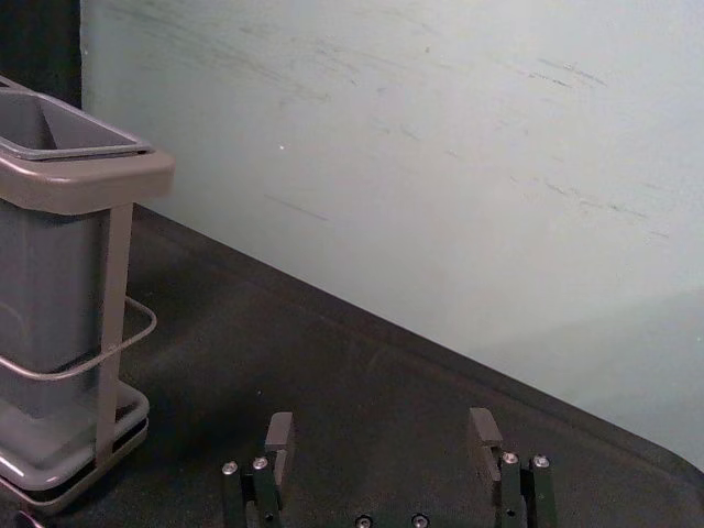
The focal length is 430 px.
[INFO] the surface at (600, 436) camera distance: 14.0 in
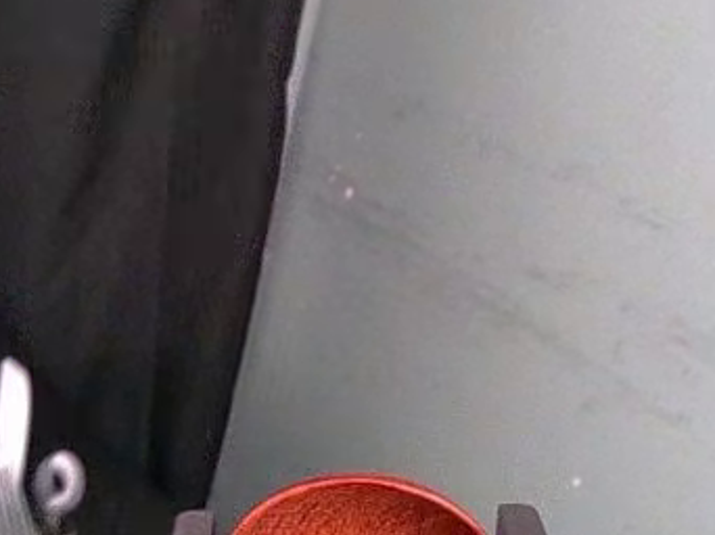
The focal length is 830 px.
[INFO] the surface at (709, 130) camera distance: 24.3 in
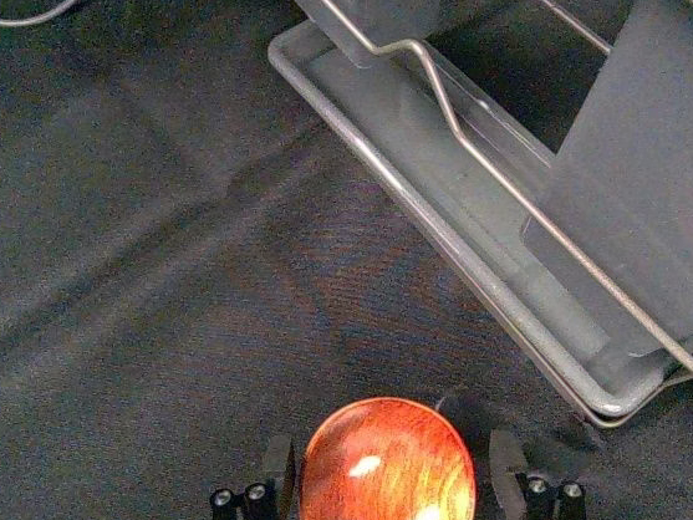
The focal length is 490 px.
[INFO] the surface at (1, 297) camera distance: 8.8 in
